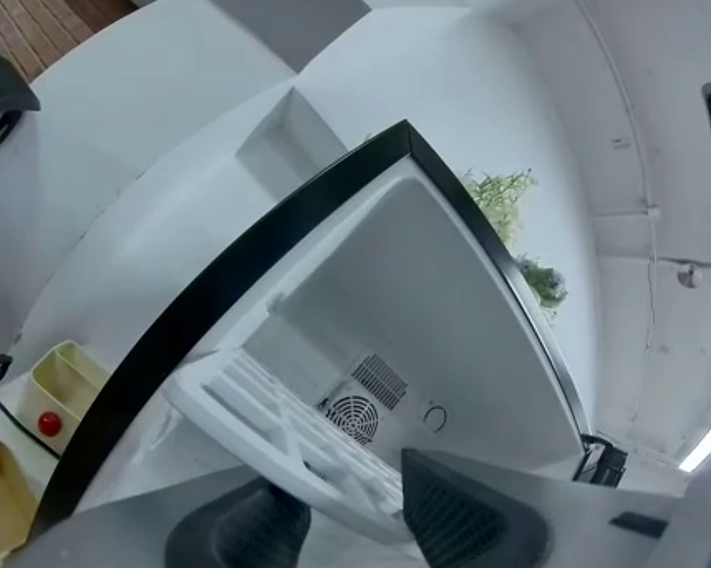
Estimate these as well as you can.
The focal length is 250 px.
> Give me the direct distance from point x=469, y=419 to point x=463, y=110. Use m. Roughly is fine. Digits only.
0.92
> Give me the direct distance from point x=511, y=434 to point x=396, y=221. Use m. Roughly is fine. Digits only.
0.31
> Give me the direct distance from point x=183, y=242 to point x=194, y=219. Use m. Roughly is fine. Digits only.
0.06
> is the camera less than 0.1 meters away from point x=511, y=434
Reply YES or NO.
NO
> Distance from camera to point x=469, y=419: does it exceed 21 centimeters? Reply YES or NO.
YES
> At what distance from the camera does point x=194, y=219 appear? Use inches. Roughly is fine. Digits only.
20
